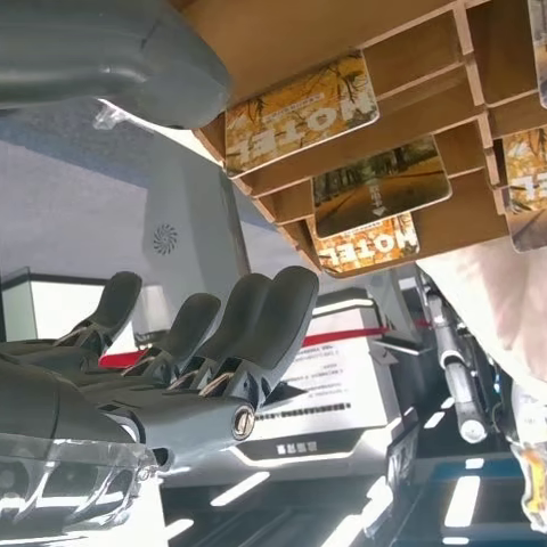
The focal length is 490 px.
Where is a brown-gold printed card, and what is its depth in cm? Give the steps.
Position in the image: (375, 244)
Edges: (319, 259), (417, 235)
Apparent size = √((417 - 319)² + (259 - 235)²) = 101 px
Physical size ≈ 5.1 cm
Depth = focal length · physical size / apparent size = 490 · 5.1 / 101 = 24.7 cm
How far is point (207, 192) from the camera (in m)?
1.444
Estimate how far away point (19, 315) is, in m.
3.206
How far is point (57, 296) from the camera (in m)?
3.372
